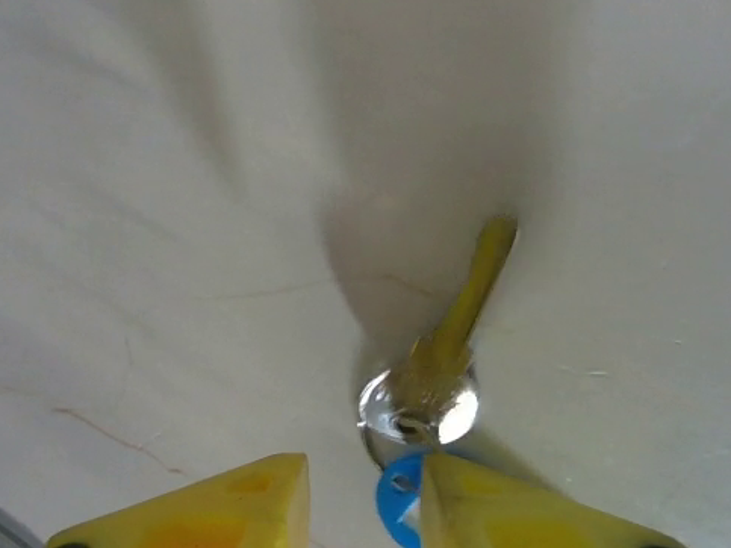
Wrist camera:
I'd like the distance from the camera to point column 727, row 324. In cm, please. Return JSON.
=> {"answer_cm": 7}
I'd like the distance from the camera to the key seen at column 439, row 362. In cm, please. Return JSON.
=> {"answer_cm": 9}
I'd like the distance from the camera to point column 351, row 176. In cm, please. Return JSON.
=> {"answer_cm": 8}
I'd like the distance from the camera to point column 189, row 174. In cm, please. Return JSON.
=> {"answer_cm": 10}
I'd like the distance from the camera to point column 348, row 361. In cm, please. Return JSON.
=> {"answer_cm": 10}
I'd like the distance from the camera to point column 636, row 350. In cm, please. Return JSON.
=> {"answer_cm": 8}
